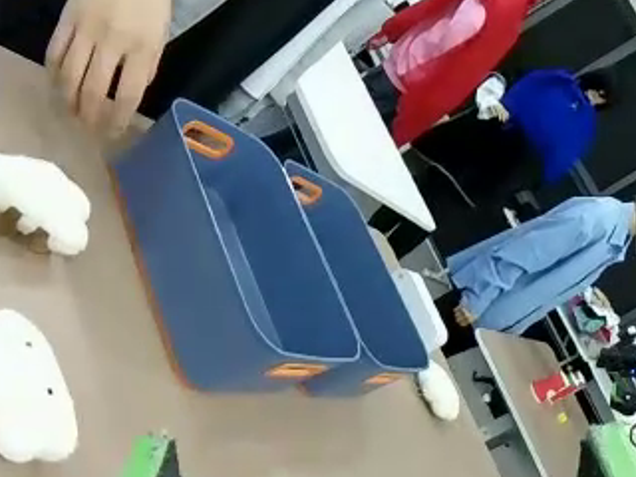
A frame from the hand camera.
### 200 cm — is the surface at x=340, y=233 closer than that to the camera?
yep

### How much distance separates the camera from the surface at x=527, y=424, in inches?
81.2

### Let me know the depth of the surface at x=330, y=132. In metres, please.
1.744

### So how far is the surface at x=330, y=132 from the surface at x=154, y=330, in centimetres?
118.6

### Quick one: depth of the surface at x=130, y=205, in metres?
0.676

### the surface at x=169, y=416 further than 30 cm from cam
yep

